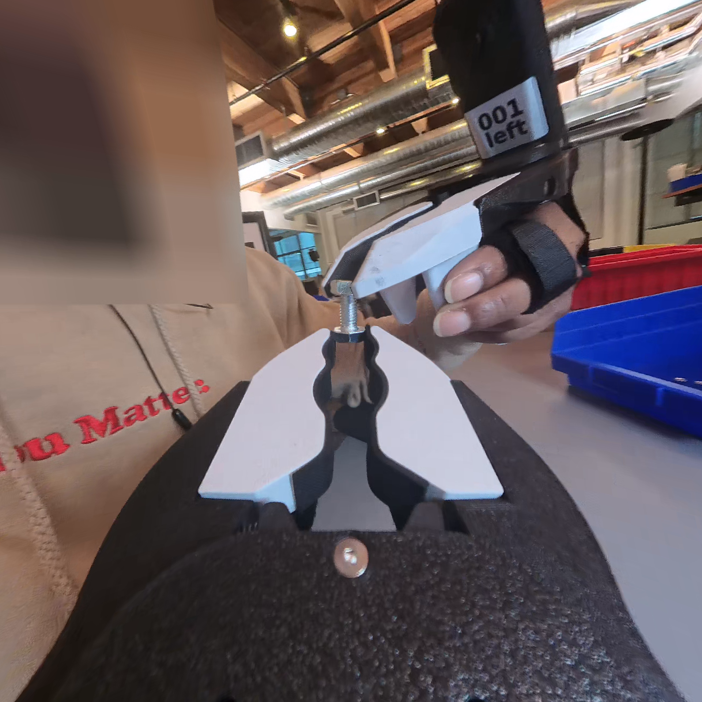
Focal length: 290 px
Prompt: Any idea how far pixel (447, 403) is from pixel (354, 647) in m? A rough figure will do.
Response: 0.06 m

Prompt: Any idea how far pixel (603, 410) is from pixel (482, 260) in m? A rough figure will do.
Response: 0.35 m

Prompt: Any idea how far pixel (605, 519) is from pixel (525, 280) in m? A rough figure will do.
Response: 0.21 m

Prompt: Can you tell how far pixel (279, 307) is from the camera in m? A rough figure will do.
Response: 0.34 m

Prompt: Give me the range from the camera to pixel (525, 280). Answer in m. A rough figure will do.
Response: 0.12 m

